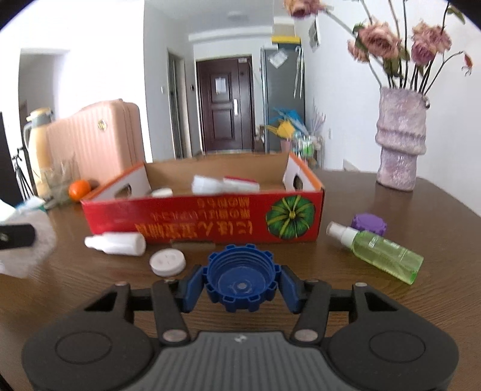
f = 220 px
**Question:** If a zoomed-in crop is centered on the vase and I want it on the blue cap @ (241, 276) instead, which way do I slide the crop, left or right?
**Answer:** left

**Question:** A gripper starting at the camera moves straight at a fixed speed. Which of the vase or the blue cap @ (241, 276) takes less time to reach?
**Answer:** the blue cap

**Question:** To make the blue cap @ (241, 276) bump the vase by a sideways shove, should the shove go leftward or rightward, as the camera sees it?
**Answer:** rightward

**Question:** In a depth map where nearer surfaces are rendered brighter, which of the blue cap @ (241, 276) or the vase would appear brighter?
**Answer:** the blue cap

